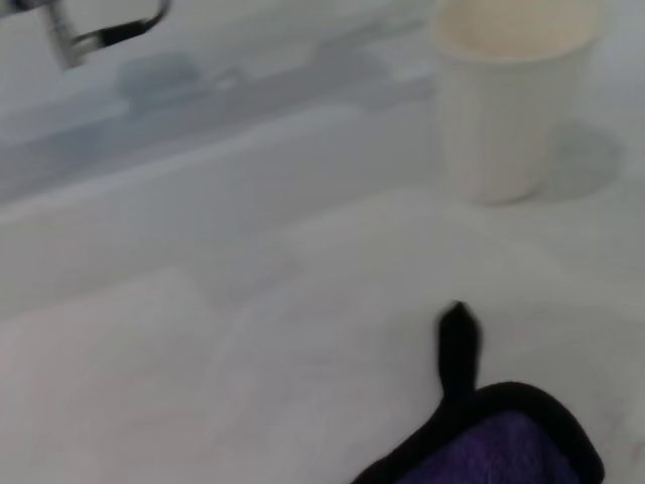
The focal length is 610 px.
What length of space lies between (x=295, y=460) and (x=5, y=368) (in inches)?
5.31

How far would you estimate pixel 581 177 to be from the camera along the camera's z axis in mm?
315

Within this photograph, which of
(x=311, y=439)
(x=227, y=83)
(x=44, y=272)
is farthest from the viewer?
(x=227, y=83)

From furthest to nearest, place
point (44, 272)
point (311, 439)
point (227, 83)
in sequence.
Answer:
1. point (227, 83)
2. point (44, 272)
3. point (311, 439)

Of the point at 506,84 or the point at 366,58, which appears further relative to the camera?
the point at 366,58

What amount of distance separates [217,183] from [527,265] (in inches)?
6.56

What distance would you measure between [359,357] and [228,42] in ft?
0.888

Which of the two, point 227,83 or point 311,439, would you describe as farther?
point 227,83

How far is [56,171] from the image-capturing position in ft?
1.155

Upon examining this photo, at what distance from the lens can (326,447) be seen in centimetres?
22.8

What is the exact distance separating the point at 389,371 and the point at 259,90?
8.51 inches

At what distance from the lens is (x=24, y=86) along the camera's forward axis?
1.373 feet

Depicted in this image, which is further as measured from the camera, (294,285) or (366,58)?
(366,58)

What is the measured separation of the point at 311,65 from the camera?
1.313 feet

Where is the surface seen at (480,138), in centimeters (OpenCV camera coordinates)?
(6.7, -4.6, 27.1)

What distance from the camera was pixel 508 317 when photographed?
26.1 centimetres

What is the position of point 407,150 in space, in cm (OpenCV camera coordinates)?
(4.3, -5.1, 33.5)

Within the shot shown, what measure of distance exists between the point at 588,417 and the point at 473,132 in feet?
0.407

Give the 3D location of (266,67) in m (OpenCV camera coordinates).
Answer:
(-0.041, -0.116, 0.404)

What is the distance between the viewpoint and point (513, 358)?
247mm

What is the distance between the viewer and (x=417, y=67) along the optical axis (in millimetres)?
391

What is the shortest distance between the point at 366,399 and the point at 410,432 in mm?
21

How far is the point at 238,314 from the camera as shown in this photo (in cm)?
27.3
